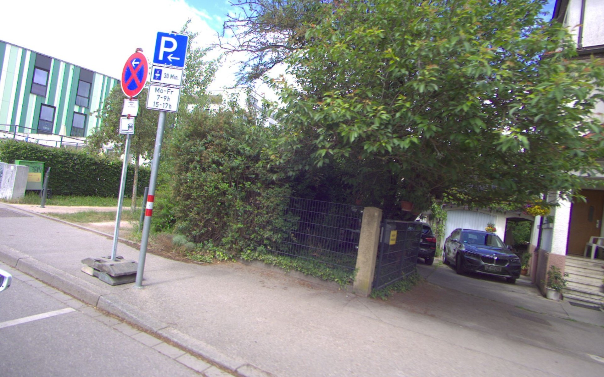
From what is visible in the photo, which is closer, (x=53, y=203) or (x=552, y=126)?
(x=552, y=126)

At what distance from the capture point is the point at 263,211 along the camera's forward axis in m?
6.07

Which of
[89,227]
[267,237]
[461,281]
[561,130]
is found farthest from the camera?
[461,281]

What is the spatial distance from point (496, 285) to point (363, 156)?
8087 millimetres

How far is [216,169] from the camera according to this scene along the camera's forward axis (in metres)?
5.80

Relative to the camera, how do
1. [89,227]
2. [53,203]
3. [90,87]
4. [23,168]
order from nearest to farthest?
[89,227] → [23,168] → [53,203] → [90,87]

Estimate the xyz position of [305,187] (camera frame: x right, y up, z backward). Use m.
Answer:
(0.05, 0.21, -7.04)

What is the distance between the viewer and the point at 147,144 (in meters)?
9.71

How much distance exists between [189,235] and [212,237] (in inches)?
24.8

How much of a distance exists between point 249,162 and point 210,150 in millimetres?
775

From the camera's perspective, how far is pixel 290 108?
3.63m

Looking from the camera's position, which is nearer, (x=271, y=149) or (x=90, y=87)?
(x=271, y=149)

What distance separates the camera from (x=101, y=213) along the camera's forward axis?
31.5ft

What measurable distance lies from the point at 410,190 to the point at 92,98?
37.8m

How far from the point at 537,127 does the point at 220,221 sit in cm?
519

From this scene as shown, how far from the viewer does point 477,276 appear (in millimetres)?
10816

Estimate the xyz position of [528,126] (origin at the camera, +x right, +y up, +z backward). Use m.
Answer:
(2.42, 0.73, -3.34)

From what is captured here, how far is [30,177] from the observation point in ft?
31.6

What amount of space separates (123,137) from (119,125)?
370 millimetres

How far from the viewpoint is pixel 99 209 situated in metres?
11.3

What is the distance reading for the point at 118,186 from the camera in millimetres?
14212

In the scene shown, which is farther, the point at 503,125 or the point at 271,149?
the point at 271,149

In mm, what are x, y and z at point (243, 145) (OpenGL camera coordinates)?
(-1115, 919, -5817)
